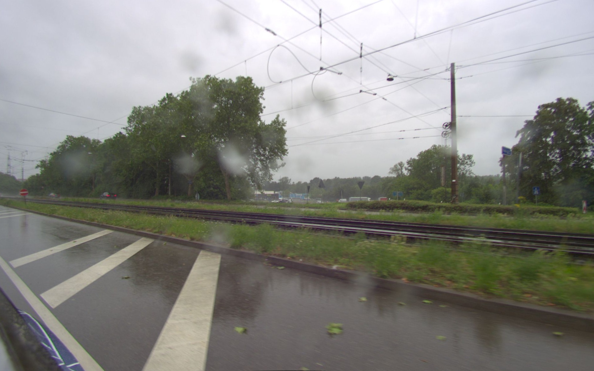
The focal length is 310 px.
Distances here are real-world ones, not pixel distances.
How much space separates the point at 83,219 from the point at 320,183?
26.0 metres

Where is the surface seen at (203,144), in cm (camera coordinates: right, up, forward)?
(-1111, 487, 3850)

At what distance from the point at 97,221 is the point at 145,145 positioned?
45522 mm

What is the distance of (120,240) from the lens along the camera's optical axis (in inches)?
492

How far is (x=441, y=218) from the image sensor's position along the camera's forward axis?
40.8 ft

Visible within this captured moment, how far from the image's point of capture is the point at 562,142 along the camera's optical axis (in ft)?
99.5

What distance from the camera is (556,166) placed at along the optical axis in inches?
1385

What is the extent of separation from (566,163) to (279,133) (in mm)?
31918

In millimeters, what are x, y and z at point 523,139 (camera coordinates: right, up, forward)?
(26344, 4992, 35230)

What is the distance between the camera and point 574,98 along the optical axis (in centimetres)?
3194

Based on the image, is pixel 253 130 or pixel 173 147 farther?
pixel 173 147

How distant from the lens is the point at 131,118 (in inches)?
2357

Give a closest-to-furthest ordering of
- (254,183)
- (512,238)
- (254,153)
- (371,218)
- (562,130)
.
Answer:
(512,238)
(371,218)
(562,130)
(254,153)
(254,183)

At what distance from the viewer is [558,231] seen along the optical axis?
966cm

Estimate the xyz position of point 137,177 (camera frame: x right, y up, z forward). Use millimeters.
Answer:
(-32554, 1397, 64866)

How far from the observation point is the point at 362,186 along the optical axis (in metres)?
39.4

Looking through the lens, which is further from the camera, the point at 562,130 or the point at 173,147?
the point at 173,147

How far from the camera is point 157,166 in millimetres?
62292

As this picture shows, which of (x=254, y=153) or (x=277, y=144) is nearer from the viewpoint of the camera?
(x=277, y=144)

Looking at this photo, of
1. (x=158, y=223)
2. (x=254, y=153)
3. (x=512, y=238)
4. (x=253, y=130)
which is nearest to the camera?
(x=512, y=238)

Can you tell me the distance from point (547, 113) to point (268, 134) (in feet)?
106

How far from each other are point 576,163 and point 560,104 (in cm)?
758

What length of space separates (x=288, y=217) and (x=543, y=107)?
32.6m
